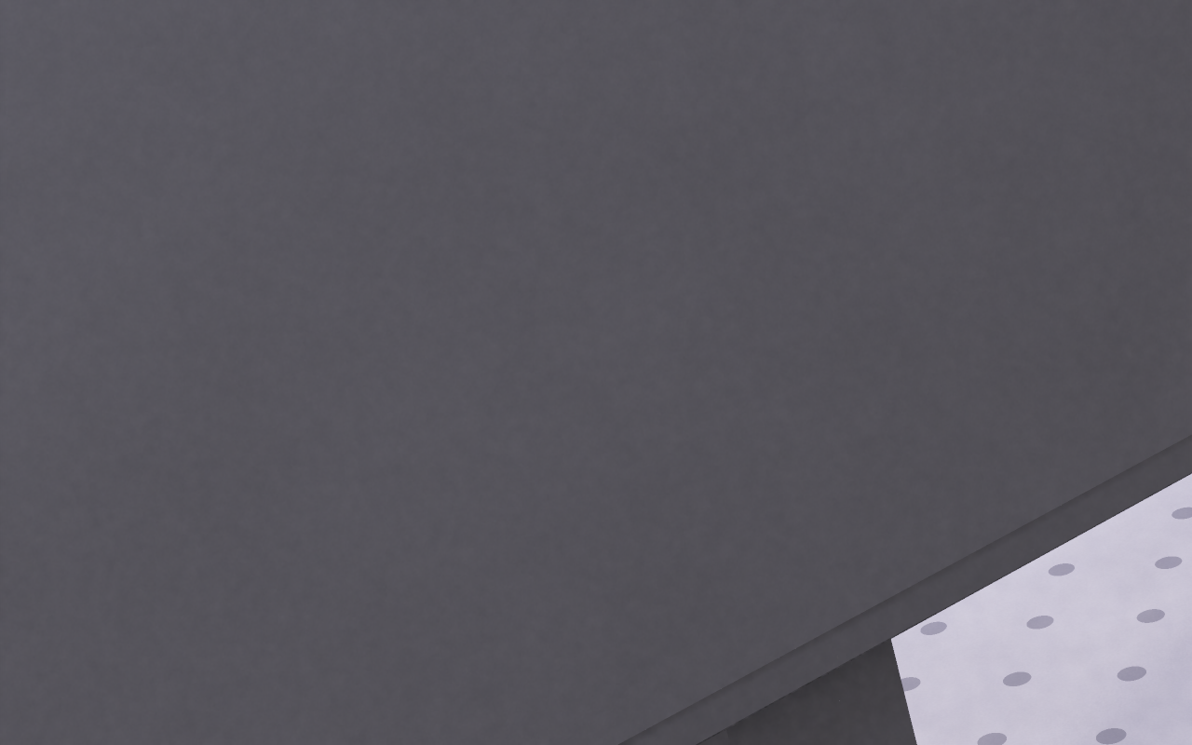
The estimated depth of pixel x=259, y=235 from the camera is 536 mm.
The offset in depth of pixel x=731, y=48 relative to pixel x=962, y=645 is -336 mm.
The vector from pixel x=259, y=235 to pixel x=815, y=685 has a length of 206 mm.
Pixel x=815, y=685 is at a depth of 648 mm.
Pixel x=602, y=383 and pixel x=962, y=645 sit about 378 mm from each other.
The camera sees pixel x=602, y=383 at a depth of 587 mm.
